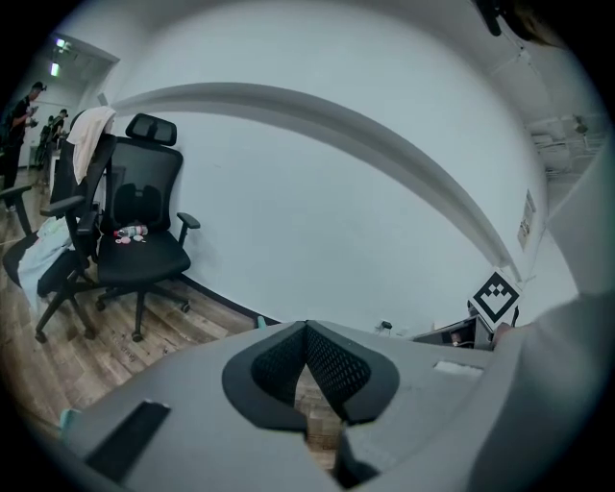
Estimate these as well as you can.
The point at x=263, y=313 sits 1049 mm from the camera.
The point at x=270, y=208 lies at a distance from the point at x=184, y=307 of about 909 mm.
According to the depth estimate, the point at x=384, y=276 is 907 mm from the camera.
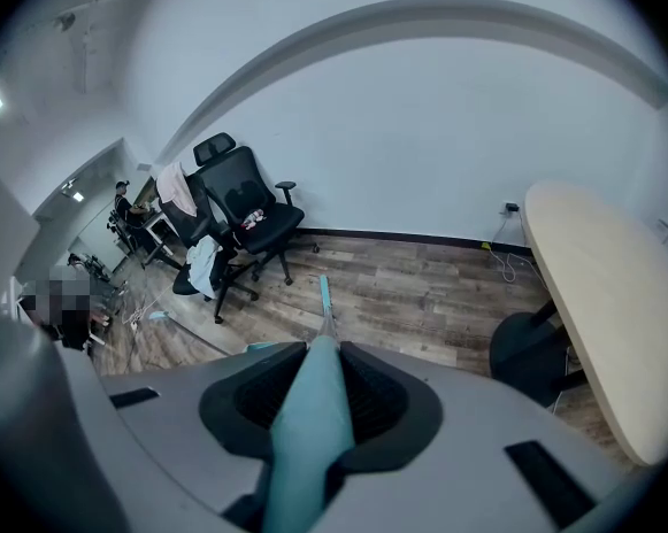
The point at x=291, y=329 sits 1134 mm from the camera.
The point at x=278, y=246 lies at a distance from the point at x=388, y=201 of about 972 mm.
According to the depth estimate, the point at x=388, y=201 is 1181 mm from the camera.
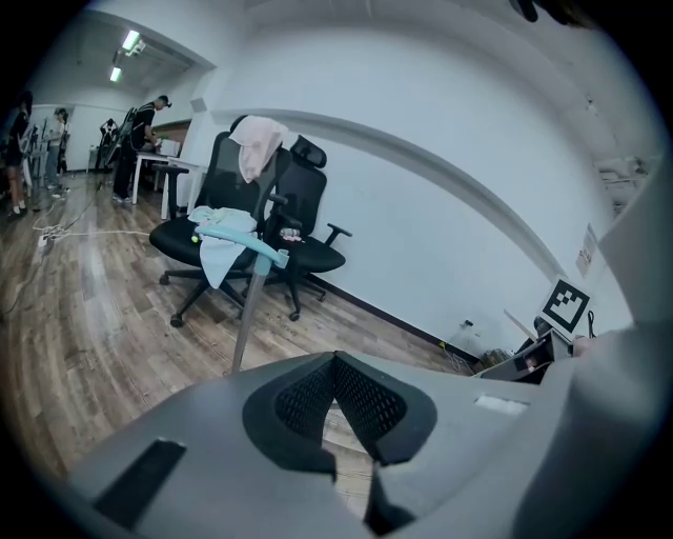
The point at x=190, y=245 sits 522 mm from the camera.
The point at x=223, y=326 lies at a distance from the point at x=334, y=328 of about 751 mm.
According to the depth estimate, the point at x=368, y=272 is 1474 mm from the camera.
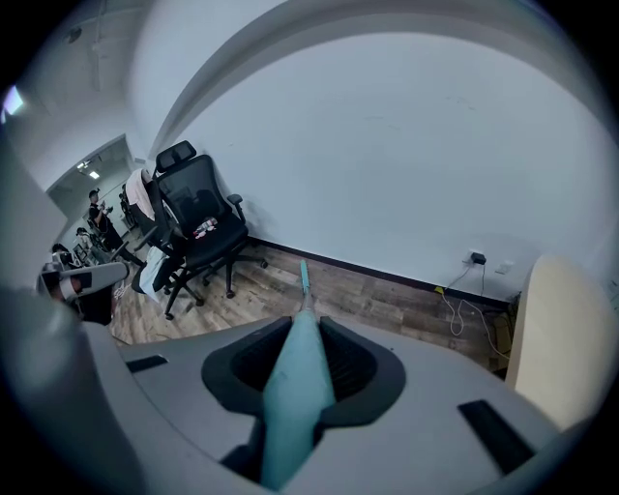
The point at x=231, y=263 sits 1229 mm from the camera.
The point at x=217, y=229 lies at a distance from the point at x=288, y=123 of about 933 mm.
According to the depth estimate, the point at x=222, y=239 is 958 mm from the camera.
